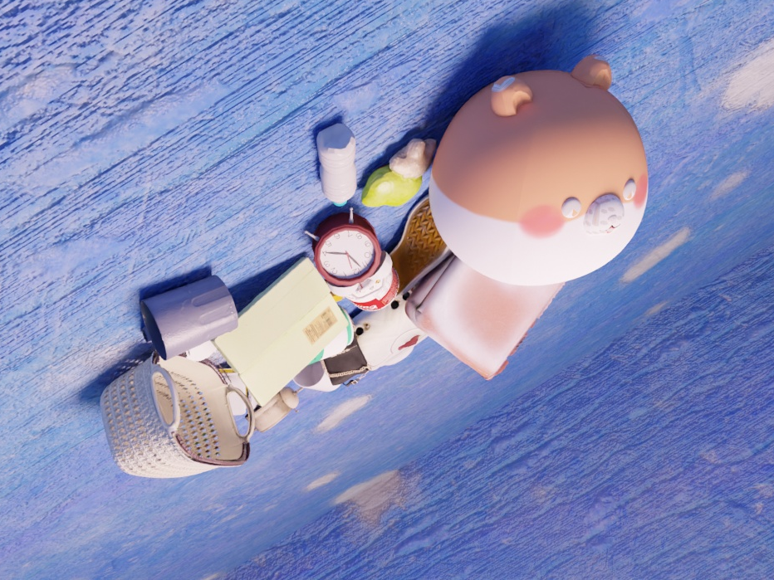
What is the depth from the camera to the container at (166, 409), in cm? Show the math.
Edges: (106, 436), (249, 436)
Physical size across the view: about 21.6 cm
Apparent size = 249 - 106 = 143 px
Focal length: about 760 px
Depth = focal length * physical size / apparent size = 760 * 21.6 / 143 = 114.8 cm
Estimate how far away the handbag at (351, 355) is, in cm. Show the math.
Edges: (324, 369), (363, 331)
Physical size across the view: about 9.6 cm
Apparent size = sqrt((363 - 324)^2 + (369 - 331)^2) = 54 px
Depth = focal length * physical size / apparent size = 760 * 9.6 / 54 = 135.1 cm
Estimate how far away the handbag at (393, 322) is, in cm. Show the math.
Edges: (365, 359), (425, 333)
Physical size across the view: about 12.0 cm
Apparent size = sqrt((425 - 365)^2 + (359 - 333)^2) = 65 px
Depth = focal length * physical size / apparent size = 760 * 12.0 / 65 = 140.3 cm
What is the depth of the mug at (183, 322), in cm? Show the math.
Edges: (144, 333), (233, 300)
Physical size across the view: about 12.6 cm
Apparent size = sqrt((233 - 144)^2 + (333 - 300)^2) = 95 px
Depth = focal length * physical size / apparent size = 760 * 12.6 / 95 = 100.8 cm
